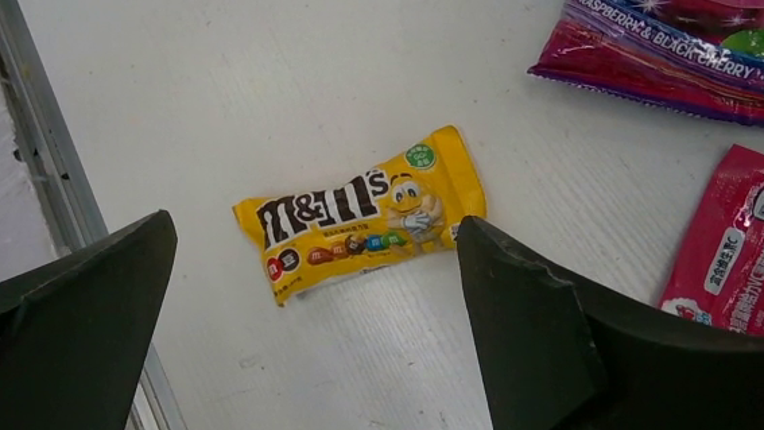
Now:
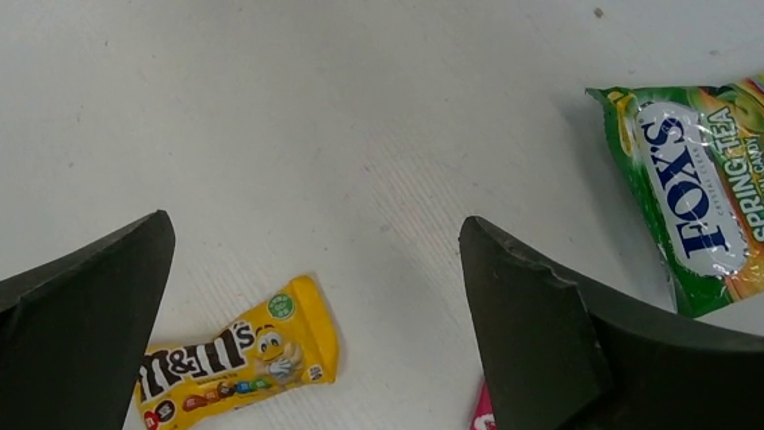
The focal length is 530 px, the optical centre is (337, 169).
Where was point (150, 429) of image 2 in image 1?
[272, 277]
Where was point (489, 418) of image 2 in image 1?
[683, 303]
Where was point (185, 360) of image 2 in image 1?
[312, 205]
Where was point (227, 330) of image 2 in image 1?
[358, 177]
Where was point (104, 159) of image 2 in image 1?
[240, 16]
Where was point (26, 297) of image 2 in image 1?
on the gripper
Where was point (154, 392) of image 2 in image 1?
[278, 238]
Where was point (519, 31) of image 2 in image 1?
out of view
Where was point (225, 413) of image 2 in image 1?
[353, 275]
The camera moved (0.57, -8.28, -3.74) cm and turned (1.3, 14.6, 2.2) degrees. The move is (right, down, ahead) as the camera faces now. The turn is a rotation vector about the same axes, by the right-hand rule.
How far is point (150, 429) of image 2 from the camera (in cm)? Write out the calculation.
In image 1: (272, 277)
Lens distortion: small
With the camera's turn undone = (272, 277) rotated by (-1.3, -14.6, -2.2) degrees = (131, 303)
Disparity in y = 303 - 429 = -126 px
Pixels from centre = 303 - 169 = 134 px
Depth = (focal length × move down - pixels from centre × move ahead) / disparity = (530 × (-8.28) - 134 × (-3.74)) / (-126) = (-4388.4 - (-501.16)) / (-126) = -3887.24 / (-126) = 30.9 cm
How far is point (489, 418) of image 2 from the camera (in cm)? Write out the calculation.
In image 1: (683, 303)
Lens distortion: small
With the camera's turn undone = (683, 303) rotated by (-1.3, -14.6, -2.2) degrees = (520, 290)
Disparity in y = 290 - 418 = -128 px
Pixels from centre = 290 - 169 = 121 px
Depth = (focal length × move down - pixels from centre × move ahead) / disparity = (530 × (-8.28) - 121 × (-3.74)) / (-128) = (-4388.4 - (-452.54)) / (-128) = -3935.86 / (-128) = 30.7 cm
